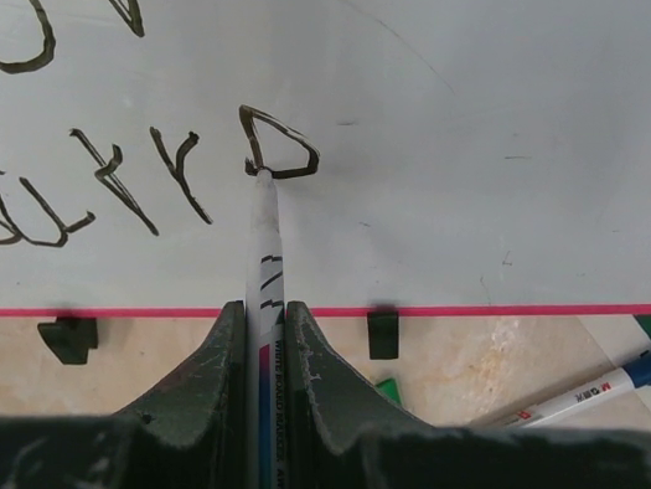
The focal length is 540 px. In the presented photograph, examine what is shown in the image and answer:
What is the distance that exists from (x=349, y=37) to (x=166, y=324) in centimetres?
18.6

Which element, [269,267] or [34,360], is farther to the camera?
[34,360]

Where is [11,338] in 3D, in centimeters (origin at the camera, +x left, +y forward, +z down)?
(17.2, 28.1, 5.1)

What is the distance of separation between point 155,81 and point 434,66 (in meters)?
0.078

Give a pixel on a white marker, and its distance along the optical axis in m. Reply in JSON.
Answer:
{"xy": [264, 260], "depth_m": 0.145}

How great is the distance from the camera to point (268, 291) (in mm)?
138

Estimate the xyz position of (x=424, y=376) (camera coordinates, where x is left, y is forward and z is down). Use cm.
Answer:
(-4.7, 26.2, 6.3)

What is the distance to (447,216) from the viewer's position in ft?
0.621

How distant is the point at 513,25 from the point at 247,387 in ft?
0.358

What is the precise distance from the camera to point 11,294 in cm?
24.3

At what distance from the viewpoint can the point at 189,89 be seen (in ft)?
0.500

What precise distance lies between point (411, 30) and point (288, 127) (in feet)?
0.149

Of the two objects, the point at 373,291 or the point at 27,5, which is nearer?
the point at 27,5

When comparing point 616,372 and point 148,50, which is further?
point 616,372

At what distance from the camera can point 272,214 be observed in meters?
0.159

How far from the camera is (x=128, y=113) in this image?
160mm

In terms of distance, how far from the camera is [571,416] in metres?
0.254

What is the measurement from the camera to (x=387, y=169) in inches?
6.83
